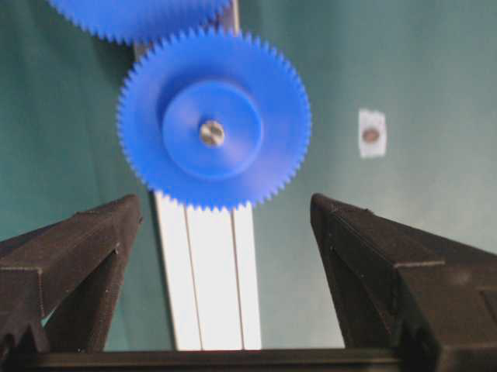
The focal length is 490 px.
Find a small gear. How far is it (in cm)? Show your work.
Position in the image: (214, 114)
Opposite edges: (119, 103), (309, 135)
Apparent size = √((309 - 119)² + (135 - 103)²) = 193 px
Real size ≈ 10.1 cm
Distance from the camera = focal length · real size / apparent size = 490 · 10.1 / 193 = 25.6 cm
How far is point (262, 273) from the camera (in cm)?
37.1
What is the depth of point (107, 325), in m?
0.137
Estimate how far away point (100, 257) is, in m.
0.129
